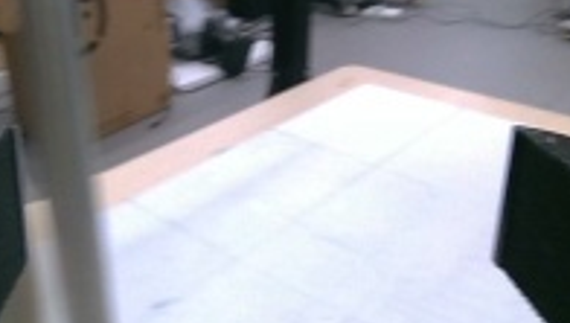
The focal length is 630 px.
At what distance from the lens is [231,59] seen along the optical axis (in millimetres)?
2575

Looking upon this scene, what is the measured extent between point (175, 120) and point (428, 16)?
79.48 inches

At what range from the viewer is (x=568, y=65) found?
2951 millimetres

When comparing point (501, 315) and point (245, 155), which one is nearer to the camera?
point (501, 315)

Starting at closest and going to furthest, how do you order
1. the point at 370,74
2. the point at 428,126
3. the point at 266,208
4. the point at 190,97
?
the point at 266,208 → the point at 428,126 → the point at 370,74 → the point at 190,97

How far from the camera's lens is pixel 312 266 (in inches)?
19.21

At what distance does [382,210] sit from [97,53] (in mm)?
1613

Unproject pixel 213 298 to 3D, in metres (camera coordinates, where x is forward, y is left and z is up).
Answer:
(0.444, 0.051, -0.095)

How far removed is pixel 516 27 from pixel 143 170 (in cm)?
329.7

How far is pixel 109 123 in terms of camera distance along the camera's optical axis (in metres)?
2.11

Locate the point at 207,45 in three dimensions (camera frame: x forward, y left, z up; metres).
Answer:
(2.663, 0.334, 0.500)

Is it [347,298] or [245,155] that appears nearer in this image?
[347,298]

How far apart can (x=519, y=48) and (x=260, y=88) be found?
1.39m

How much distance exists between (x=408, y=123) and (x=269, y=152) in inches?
7.10

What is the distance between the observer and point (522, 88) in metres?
2.66

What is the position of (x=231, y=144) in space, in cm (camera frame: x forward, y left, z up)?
(69.4, 6.1, 2.0)

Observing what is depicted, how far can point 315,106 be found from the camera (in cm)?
78.5

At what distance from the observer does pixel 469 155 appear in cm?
67.3

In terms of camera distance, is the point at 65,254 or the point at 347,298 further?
the point at 347,298

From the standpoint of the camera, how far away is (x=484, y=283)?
482 mm

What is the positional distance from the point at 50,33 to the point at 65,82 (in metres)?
0.02

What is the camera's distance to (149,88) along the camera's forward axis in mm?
2224

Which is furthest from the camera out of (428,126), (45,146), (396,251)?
(428,126)
